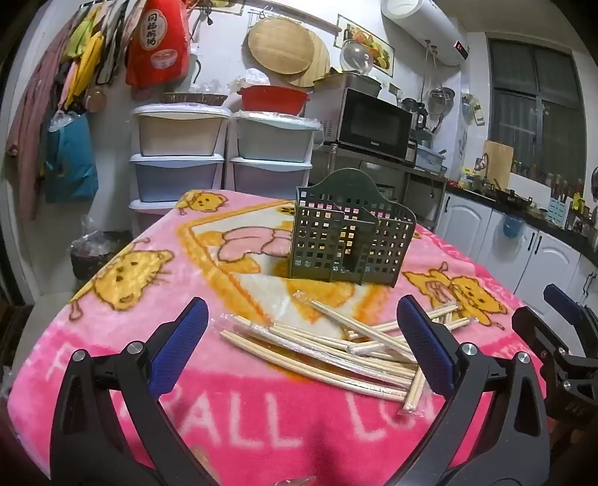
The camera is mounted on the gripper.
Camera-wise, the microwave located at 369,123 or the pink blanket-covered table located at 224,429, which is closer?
pink blanket-covered table
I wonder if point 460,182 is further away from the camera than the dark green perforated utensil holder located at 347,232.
yes
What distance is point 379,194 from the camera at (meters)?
0.367
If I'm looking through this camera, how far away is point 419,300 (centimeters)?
31.5
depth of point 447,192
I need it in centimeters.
151.2
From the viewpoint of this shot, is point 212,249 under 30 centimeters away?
no
